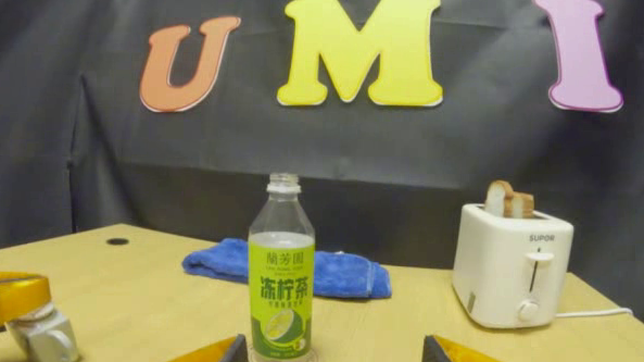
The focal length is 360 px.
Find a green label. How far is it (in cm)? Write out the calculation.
Pixel: (279, 265)
Opposite edges: (250, 301), (311, 301)
Size in pixels = 311 - 250 = 61 px
True size ≈ 5.0 cm
Distance = focal length × true size / size in pixels = 360 × 5.0 / 61 = 29.5 cm
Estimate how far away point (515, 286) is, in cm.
36.7
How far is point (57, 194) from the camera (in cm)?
82.6
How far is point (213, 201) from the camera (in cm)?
78.3
